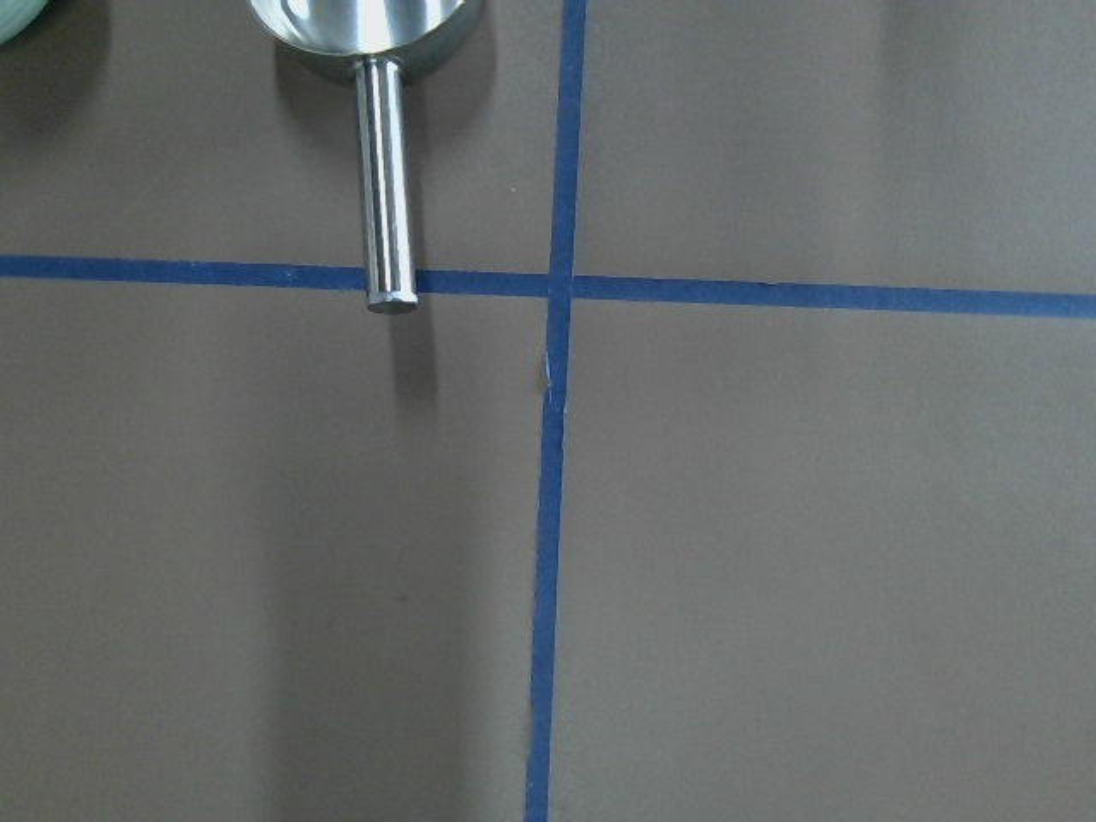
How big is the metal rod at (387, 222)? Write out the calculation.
Physical span ≈ 9.8 cm
Edge pixels: (379, 58), (392, 313)
Span in the image = sqrt((392 - 379)^2 + (313 - 58)^2) = 255 px
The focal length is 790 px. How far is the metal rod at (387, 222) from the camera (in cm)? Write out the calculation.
Distance = focal length * physical span / span in the image = 790 * 9.8 / 255 = 30.4 cm
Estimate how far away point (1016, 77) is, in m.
0.337
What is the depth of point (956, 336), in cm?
33.7
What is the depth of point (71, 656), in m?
0.347
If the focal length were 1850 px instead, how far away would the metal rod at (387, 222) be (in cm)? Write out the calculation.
Distance = focal length * physical span / span in the image = 1850 * 9.8 / 255 = 71.1 cm
